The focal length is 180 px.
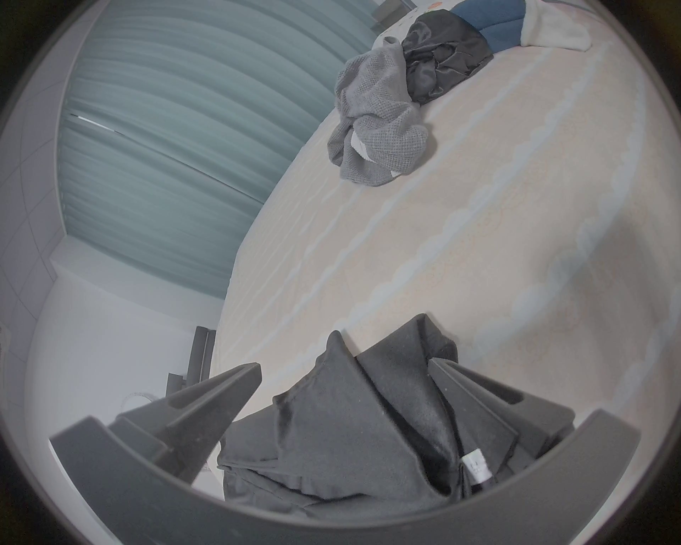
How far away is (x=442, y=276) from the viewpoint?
0.124 meters

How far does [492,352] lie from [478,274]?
1.95 inches

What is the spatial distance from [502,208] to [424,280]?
80 millimetres

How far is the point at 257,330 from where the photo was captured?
38.0cm

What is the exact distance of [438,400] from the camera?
91 millimetres

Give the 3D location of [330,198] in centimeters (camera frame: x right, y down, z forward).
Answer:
(-1.7, -13.2, 31.5)

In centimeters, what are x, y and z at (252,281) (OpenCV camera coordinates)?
(-28.4, 2.8, 56.6)

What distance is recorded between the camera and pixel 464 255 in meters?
0.115

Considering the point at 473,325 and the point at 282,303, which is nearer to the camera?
the point at 473,325

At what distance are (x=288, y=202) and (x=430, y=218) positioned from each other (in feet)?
1.734

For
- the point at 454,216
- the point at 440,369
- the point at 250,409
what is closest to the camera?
the point at 440,369

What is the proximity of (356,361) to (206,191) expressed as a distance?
1681 millimetres

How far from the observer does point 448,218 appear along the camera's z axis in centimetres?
13.4

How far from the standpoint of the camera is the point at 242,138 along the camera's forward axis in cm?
101.2

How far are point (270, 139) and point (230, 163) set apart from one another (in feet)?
1.145

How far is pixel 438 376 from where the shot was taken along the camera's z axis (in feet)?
0.261

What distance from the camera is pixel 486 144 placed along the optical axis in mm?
118

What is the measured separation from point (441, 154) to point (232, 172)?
1.508 metres

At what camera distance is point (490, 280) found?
0.097m

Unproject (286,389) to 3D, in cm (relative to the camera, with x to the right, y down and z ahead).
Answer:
(-7.2, 15.8, 22.1)

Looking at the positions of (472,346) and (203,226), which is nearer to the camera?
(472,346)

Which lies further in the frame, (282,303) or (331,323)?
(282,303)

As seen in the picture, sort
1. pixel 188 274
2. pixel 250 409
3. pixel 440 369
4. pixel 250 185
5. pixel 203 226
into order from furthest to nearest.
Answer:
pixel 188 274
pixel 203 226
pixel 250 185
pixel 250 409
pixel 440 369
